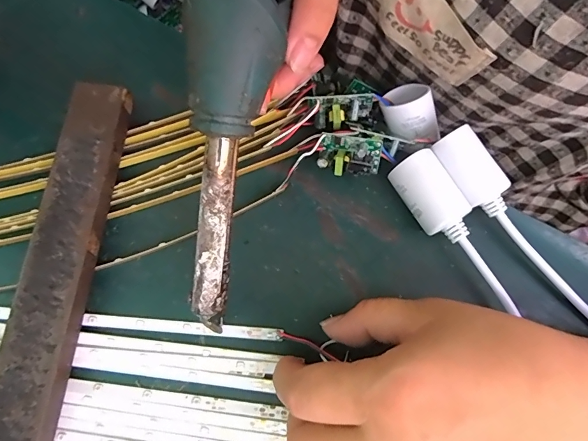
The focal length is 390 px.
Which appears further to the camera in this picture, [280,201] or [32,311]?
[280,201]

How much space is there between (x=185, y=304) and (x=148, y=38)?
184mm

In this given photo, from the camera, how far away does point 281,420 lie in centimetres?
19.5

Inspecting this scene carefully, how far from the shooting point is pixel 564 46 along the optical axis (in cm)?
15.5

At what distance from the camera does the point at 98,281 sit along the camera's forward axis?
21.3 cm

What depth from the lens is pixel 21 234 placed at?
218 millimetres

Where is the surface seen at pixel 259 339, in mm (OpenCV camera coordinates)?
(-18, 63, 208)

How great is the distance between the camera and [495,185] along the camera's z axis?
214 mm

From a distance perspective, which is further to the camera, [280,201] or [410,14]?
[280,201]

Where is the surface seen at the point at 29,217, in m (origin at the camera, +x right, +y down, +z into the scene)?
(-0.148, -0.002, 0.219)

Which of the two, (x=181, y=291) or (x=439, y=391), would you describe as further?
(x=181, y=291)

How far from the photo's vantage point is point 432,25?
7.27 inches

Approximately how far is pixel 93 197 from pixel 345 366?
0.154 metres

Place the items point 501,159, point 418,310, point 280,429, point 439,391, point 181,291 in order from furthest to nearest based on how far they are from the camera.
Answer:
point 501,159, point 181,291, point 280,429, point 418,310, point 439,391

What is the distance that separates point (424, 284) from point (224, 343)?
115 mm

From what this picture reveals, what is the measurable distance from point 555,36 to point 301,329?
17.4 cm

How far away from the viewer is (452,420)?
0.130 m

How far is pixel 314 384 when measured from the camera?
5.95 inches

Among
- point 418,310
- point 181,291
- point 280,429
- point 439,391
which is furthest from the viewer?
point 181,291

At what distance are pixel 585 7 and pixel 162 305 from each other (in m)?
0.227

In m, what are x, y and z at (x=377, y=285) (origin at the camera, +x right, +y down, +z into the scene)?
(0.046, 0.036, 0.219)

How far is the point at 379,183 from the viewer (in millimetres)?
239

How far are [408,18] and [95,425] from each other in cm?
25.1
